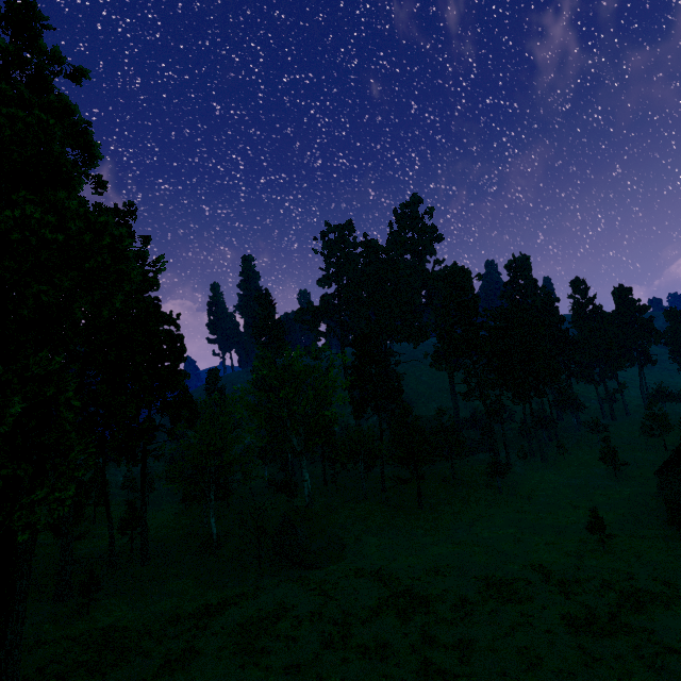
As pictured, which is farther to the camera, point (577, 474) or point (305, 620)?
point (577, 474)

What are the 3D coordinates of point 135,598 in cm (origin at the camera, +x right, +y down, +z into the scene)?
(-1934, 2437, 3216)

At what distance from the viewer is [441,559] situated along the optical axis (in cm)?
3378

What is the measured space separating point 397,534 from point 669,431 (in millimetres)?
55420

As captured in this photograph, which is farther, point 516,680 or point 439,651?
point 439,651

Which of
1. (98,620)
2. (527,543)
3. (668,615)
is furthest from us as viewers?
(527,543)

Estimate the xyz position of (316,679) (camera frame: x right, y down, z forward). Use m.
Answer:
(-1.38, 19.47, 19.56)

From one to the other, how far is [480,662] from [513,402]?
44.8m

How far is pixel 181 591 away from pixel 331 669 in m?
20.2

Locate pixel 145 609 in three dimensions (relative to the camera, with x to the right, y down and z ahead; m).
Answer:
(-17.43, 23.98, 30.39)

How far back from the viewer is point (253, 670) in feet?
68.1

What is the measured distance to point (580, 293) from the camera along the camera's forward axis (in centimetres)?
7838

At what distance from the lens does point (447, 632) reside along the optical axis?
891 inches

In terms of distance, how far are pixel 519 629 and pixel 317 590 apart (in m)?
15.7

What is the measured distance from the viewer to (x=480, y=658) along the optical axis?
20109 millimetres

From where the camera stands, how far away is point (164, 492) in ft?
241

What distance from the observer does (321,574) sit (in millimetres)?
32875

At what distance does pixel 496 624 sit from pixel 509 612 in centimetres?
191

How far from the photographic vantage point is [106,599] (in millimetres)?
31734

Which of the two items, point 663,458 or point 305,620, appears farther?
point 663,458

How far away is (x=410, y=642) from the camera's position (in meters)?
22.0

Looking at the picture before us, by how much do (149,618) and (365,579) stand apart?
1865 centimetres

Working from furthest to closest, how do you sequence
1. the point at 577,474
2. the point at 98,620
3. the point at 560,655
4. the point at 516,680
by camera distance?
the point at 577,474 > the point at 98,620 > the point at 560,655 > the point at 516,680
